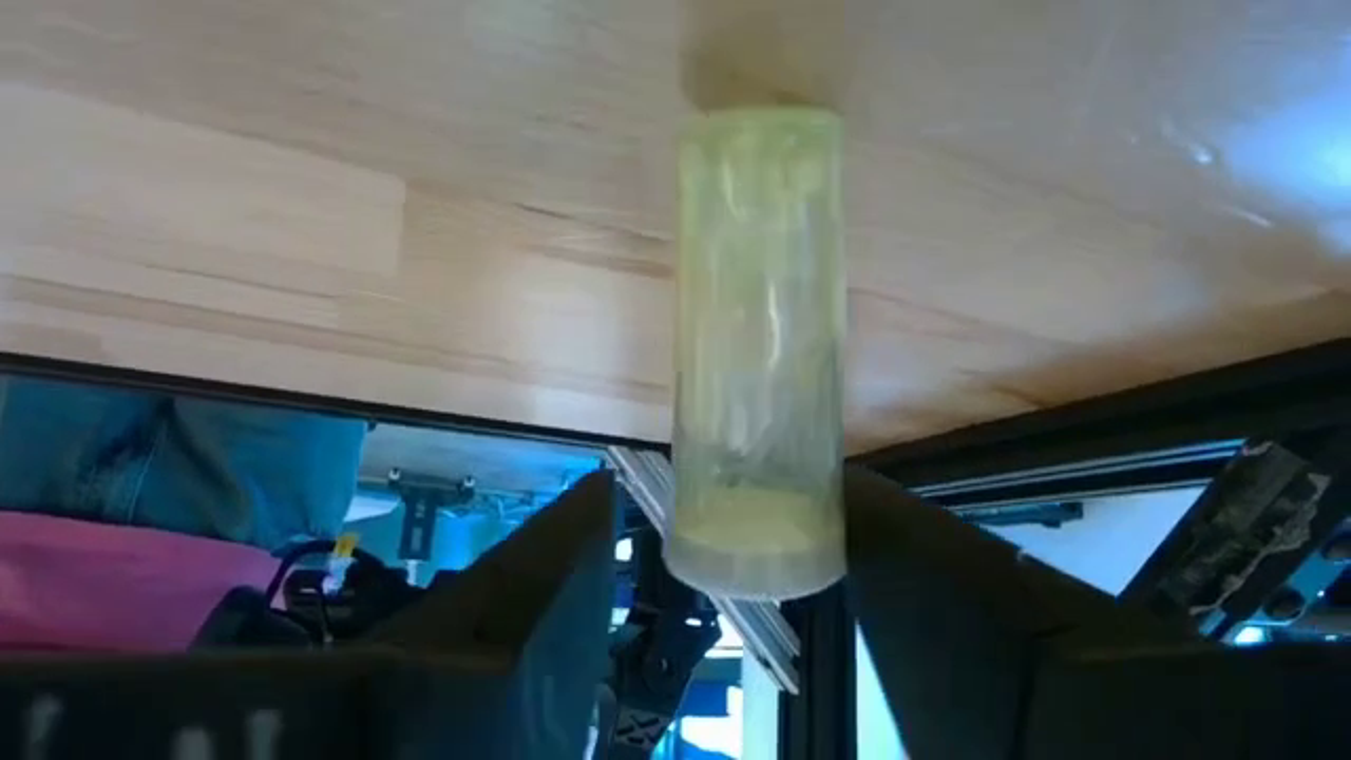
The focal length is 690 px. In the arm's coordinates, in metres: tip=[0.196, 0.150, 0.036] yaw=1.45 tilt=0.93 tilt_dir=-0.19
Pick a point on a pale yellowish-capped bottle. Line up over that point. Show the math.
Pale yellowish-capped bottle: pixel (760, 349)
Going straight down, the gripper lands at: (761, 226)
Error right in the picture ≈ -0.001 m
Error up in the picture ≈ 0.022 m (as if seen from straight overhead; perspective puts the point's pixel below the landing spot)
Picture right, in the arm's axes = (cos(yaw), sin(yaw)) = (cos(1.45), sin(1.45)) = (0.121, 0.993)
Picture up, in the arm's axes = (-sin(yaw), cos(yaw)) = (-0.993, 0.121)
Move = error right × picture right + error up × picture up = -0.001 × (0.121, 0.993) + 0.022 × (-0.993, 0.121) = (-0.022, 0.002) m
Goal = tip + move = (0.196, 0.150) + (-0.022, 0.002) = (0.174, 0.152) m
Length of the move = √((-0.022)² + 0.002²) = 0.022 m
Lined up already (within 0.02 m)? 0.022 ≥ 0.02, so no
